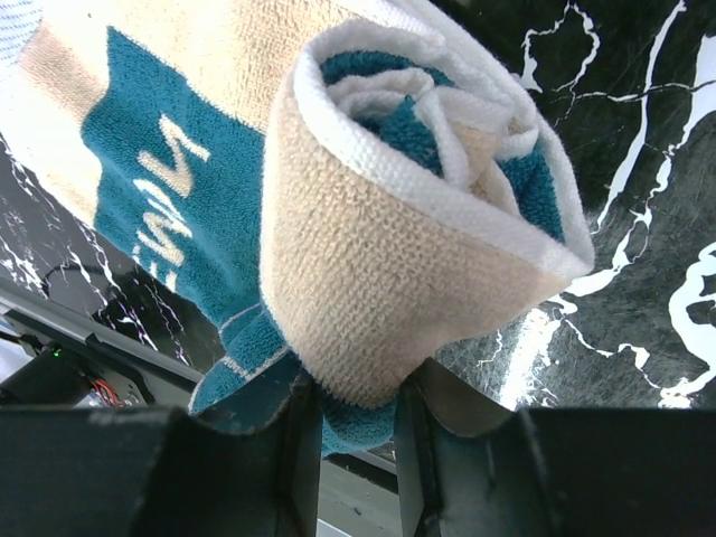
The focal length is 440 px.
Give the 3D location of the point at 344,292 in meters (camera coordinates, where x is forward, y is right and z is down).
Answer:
(0.084, -0.004, 0.004)

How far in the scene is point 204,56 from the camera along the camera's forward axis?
0.14 m

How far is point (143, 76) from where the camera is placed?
0.510ft

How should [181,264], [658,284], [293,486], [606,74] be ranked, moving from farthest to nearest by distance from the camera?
[181,264] → [658,284] → [606,74] → [293,486]

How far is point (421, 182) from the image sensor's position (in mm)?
72

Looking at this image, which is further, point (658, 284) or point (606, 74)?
point (658, 284)

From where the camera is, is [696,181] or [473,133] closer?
[473,133]

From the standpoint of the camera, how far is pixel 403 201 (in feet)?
0.24

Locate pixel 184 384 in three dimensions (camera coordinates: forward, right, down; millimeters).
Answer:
(359, -147, 91)

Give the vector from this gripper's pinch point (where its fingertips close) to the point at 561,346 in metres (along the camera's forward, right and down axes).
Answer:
(0.023, 0.080, 0.009)

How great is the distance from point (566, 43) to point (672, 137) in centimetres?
3.8

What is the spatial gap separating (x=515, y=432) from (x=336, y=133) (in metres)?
0.06

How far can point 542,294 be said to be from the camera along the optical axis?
0.280 ft

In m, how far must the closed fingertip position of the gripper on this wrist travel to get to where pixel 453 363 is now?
0.08

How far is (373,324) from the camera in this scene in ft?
0.28

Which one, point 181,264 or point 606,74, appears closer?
point 606,74

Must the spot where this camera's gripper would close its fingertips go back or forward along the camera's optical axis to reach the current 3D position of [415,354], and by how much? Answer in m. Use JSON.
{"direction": "back", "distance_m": 0.056}

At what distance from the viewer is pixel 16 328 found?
48.1cm

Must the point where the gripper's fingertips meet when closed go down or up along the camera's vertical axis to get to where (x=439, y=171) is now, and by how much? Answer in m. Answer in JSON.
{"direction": "up", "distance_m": 0.039}

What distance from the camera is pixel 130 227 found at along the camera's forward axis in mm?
207

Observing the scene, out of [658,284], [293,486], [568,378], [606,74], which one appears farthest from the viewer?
[568,378]

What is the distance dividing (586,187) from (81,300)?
394 mm

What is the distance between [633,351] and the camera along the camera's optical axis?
0.16m

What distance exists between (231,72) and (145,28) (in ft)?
0.13

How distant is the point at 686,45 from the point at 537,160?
0.160 feet

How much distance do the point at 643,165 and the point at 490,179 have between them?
0.202 feet

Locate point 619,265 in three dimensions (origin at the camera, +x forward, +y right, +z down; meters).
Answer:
(0.142, 0.084, -0.002)
